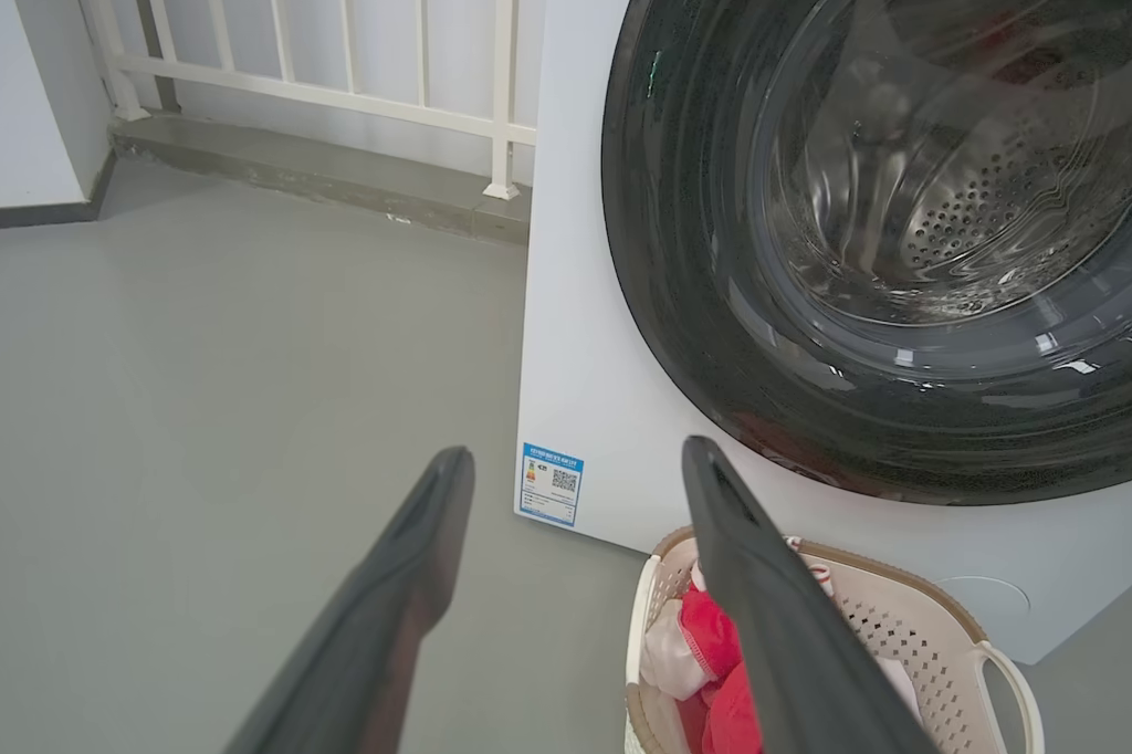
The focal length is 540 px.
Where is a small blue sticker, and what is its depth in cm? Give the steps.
Location: (552, 472)
Opposite edges: (522, 480), (579, 490)
Span in the image = sqrt((579 - 522)^2 + (490 - 480)^2) = 58 px
Real span ≈ 5.5 cm
Depth = focal length * real span / span in the image = 540 * 5.5 / 58 = 51.2 cm
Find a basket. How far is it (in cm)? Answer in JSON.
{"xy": [915, 627], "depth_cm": 43.9}
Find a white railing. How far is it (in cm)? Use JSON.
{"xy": [124, 63], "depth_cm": 112.9}
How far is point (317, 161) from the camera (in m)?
1.153
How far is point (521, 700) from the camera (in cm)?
43.7
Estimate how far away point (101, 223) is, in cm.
93.8
